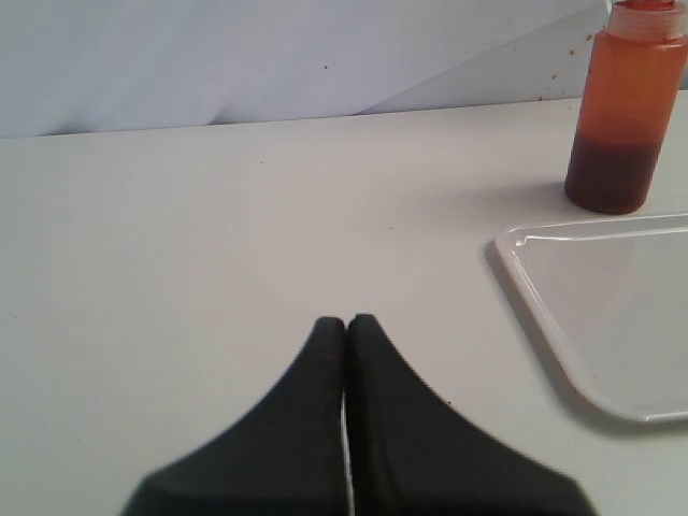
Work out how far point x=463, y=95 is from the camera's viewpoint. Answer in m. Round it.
0.69
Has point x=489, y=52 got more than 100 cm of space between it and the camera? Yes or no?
no
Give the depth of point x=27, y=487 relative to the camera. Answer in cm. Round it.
29
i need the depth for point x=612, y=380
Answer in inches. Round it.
13
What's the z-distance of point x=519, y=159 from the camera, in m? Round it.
0.57
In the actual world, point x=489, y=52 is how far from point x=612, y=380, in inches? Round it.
18
